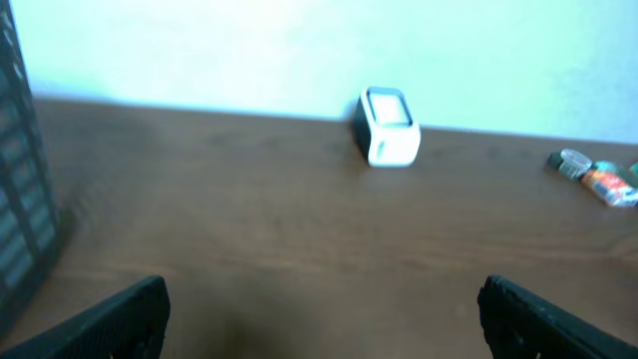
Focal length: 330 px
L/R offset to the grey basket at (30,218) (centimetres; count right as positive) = -23
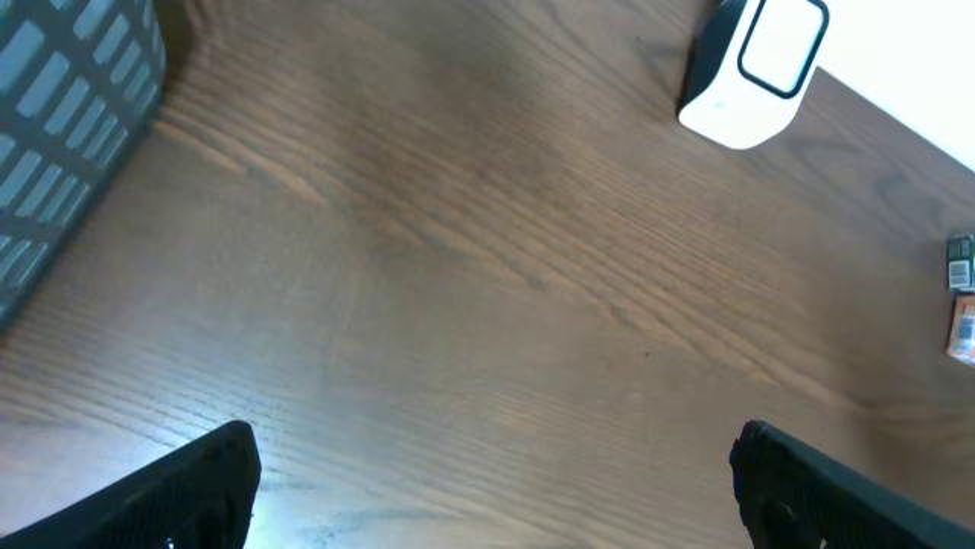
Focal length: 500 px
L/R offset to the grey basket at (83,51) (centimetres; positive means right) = -17
